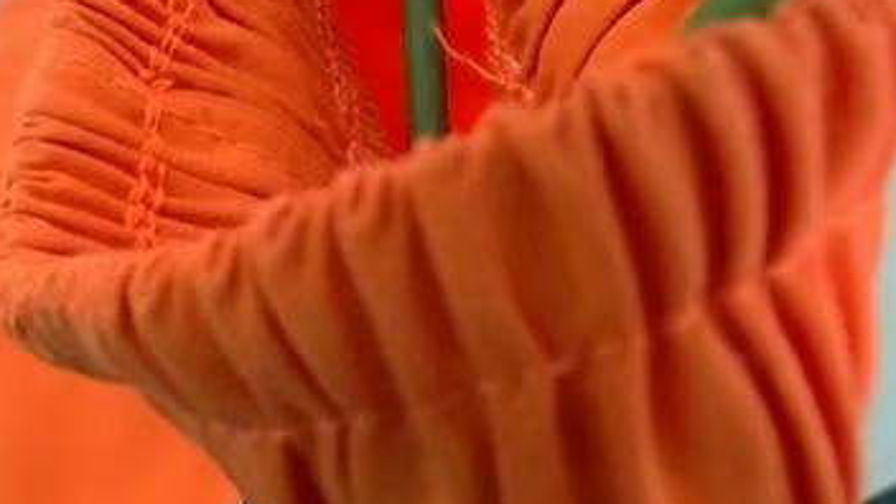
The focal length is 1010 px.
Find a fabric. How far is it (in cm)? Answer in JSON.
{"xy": [525, 375], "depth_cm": 6.6}
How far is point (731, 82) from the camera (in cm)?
6.3
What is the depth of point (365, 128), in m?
0.137
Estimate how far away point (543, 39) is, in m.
0.098
